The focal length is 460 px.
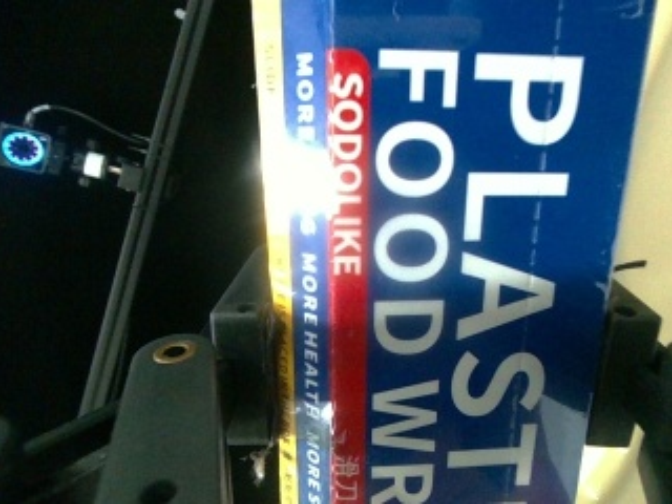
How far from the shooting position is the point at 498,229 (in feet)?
0.220

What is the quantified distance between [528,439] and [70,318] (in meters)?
1.012

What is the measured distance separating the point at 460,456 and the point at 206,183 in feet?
2.990

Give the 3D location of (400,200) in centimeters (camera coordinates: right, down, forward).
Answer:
(0.9, -0.8, 6.6)

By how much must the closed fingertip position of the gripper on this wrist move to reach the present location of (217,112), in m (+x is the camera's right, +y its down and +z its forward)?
(-0.246, -0.281, 0.792)

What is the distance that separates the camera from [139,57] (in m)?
0.857

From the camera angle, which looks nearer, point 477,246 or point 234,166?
point 477,246

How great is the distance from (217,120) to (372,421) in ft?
2.988

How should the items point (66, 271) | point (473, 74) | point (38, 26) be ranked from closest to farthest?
1. point (473, 74)
2. point (38, 26)
3. point (66, 271)

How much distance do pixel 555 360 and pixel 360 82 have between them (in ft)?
0.177

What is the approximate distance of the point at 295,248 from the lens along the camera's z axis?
0.070 metres

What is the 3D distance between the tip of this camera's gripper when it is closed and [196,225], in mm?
884

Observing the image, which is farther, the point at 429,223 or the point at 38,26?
the point at 38,26

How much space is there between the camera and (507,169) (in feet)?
0.211

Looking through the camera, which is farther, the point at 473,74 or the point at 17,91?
the point at 17,91

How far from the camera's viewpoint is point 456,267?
0.226 ft

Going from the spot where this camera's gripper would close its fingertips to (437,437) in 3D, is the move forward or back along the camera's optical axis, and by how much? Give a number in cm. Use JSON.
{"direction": "back", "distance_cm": 3.4}

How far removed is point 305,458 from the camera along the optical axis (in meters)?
0.080

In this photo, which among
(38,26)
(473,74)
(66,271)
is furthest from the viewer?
(66,271)

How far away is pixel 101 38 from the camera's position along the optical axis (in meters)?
0.834

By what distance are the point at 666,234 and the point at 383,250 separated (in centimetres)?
30.8

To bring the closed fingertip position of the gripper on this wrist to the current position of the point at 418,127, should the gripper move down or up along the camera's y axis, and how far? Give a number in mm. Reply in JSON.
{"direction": "up", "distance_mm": 26}

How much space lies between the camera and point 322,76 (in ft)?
0.203

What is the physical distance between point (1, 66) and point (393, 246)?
0.986 m

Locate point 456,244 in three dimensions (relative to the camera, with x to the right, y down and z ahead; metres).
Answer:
(0.018, -0.001, 0.068)

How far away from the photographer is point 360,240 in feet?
0.223

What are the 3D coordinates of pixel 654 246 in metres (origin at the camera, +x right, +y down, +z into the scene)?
(0.217, -0.004, 0.295)
